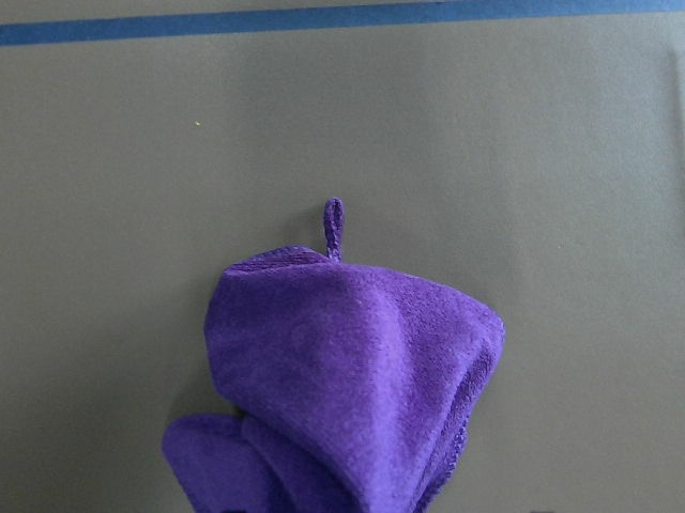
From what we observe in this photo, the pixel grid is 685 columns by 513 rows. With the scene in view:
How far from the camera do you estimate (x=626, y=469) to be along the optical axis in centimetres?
24.7

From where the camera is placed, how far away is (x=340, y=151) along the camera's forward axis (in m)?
0.238

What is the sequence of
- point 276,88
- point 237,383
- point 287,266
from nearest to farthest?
point 237,383 < point 287,266 < point 276,88

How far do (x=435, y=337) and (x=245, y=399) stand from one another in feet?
0.248

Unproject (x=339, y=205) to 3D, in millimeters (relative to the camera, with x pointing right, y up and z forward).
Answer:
(-2, 23, 235)

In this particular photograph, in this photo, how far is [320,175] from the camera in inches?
9.33

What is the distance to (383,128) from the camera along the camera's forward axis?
0.789 ft

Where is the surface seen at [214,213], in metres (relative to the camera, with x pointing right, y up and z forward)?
(-0.061, 0.020, 0.232)

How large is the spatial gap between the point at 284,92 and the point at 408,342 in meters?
0.132

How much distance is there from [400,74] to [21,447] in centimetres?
24.7

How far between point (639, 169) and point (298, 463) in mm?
220

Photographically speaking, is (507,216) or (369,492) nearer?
(369,492)

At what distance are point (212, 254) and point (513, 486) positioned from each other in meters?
0.184

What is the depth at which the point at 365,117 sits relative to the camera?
240 millimetres

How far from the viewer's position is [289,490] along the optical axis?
15.4cm

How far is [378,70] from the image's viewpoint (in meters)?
0.241

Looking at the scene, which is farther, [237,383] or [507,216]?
[507,216]

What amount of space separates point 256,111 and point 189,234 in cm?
6.6

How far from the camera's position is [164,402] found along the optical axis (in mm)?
228

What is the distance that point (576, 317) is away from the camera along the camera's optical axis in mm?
247

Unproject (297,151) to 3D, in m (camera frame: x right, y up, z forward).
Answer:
(-0.022, 0.050, 0.236)

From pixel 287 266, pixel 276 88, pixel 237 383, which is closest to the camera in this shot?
pixel 237 383
